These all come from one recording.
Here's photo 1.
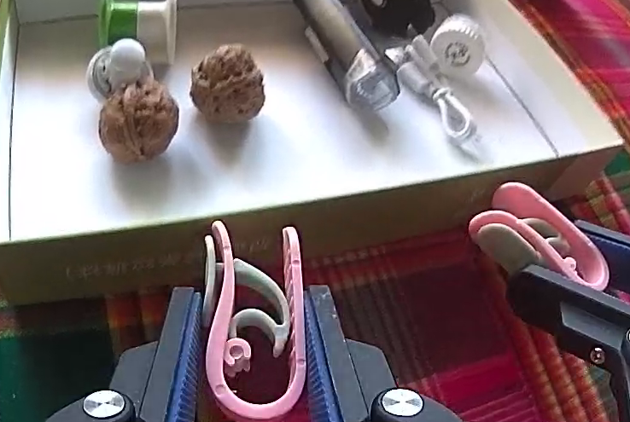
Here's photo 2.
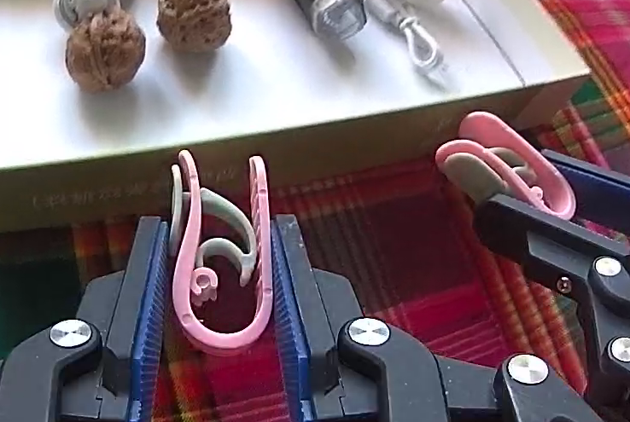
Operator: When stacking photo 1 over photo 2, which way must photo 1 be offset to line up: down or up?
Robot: Up
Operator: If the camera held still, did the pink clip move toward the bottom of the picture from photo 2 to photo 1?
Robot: Yes
